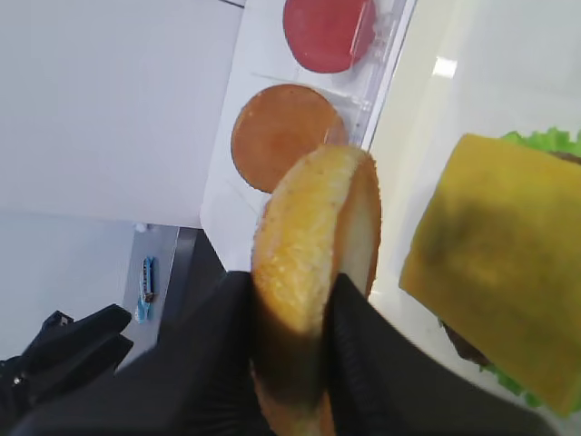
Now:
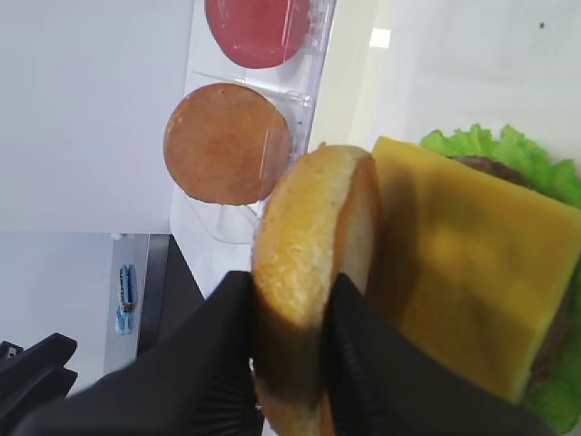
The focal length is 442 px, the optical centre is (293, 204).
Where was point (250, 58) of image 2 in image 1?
[317, 64]
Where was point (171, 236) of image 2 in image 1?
[200, 231]
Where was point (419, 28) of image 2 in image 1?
[491, 45]
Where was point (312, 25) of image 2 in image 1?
[377, 38]
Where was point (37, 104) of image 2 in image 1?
[88, 94]
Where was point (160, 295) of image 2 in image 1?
[182, 288]
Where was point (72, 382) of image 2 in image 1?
[126, 352]
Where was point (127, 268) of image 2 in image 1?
[151, 260]
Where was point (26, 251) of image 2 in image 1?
[51, 236]
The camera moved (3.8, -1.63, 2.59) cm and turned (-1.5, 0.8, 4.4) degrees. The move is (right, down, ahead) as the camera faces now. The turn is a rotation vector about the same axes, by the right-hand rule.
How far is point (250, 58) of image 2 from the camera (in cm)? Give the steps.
Match in image 1: (317, 64)
Lens distortion: small
Corrected for the turn = (317, 64) rotated by (1.5, -0.8, -4.4) degrees = (300, 50)
Parallax in x = 300 - 250 = 50 px
Pixels from centre = 300 - 293 = 7 px
Depth = (focal length × move right - pixels from centre × move ahead) / parallax = (442 × 3.8 - 7 × 2.59) / 50 = (1679.6 - 18.13) / 50 = 1661.47 / 50 = 33.2 cm
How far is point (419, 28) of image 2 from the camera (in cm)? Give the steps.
Match in image 1: (491, 45)
Lens distortion: small
Corrected for the turn = (491, 45) rotated by (1.5, -0.8, -4.4) degrees = (472, 18)
Parallax in x = 472 - 419 = 53 px
Pixels from centre = 472 - 293 = 179 px
Depth = (focal length × move right - pixels from centre × move ahead) / parallax = (442 × 3.8 - 179 × 2.59) / 53 = (1679.6 - 463.61) / 53 = 1215.99 / 53 = 22.9 cm
